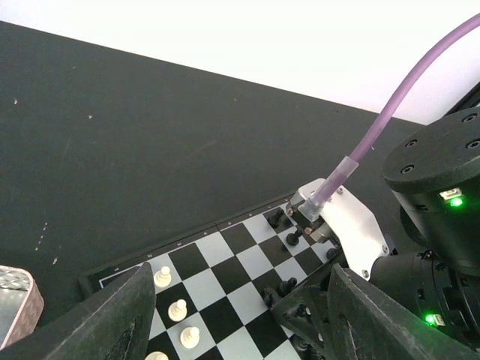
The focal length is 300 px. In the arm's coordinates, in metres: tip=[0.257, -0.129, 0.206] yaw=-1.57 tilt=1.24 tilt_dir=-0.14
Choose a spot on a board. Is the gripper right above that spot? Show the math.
Board: at (222, 265)
Spot straight below the gripper: below the picture
Error right in the picture ≈ 0.044 m
Error up in the picture ≈ 0.103 m
Picture right, in the arm's axes = (cos(yaw), sin(yaw)) = (cos(-1.57), sin(-1.57)) = (0.001, -1.000)
Picture up, in the arm's axes = (-sin(yaw), cos(yaw)) = (1.000, 0.001)
Move = error right × picture right + error up × picture up = 0.044 × (0.001, -1.000) + 0.103 × (1.000, 0.001) = (0.103, -0.044) m
Target = tip + move = (0.257, -0.129) + (0.103, -0.044) = (0.360, -0.173) m
Distance to move = √(0.103² + (-0.044)²) = 0.112 m
Lined up (within 0.02 m)? 0.112 ≥ 0.02, so no
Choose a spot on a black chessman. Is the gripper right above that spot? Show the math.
Black chessman: at (283, 288)
Spot straight below the gripper: below the picture
Error right in the picture ≈ 0.110 m
Error up in the picture ≈ 0.088 m
Picture right, in the arm's axes = (cos(yaw), sin(yaw)) = (cos(-1.57), sin(-1.57)) = (0.001, -1.000)
Picture up, in the arm's axes = (-sin(yaw), cos(yaw)) = (1.000, 0.001)
Move = error right × picture right + error up × picture up = 0.110 × (0.001, -1.000) + 0.088 × (1.000, 0.001) = (0.088, -0.110) m
Target = tip + move = (0.257, -0.129) + (0.088, -0.110) = (0.345, -0.239) m
Distance to move = √(0.088² + (-0.110)²) = 0.141 m
Lined up (within 0.02 m)? 0.141 ≥ 0.02, so no
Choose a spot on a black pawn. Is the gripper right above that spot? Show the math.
Black pawn: at (292, 238)
Spot straight below the gripper: below the picture
Error right in the picture ≈ 0.125 m
Error up in the picture ≈ 0.150 m
Picture right, in the arm's axes = (cos(yaw), sin(yaw)) = (cos(-1.57), sin(-1.57)) = (0.001, -1.000)
Picture up, in the arm's axes = (-sin(yaw), cos(yaw)) = (1.000, 0.001)
Move = error right × picture right + error up × picture up = 0.125 × (0.001, -1.000) + 0.150 × (1.000, 0.001) = (0.150, -0.125) m
Target = tip + move = (0.257, -0.129) + (0.150, -0.125) = (0.407, -0.254) m
Distance to move = √(0.150² + (-0.125)²) = 0.195 m
Lined up (within 0.02 m)? 0.195 ≥ 0.02, so no
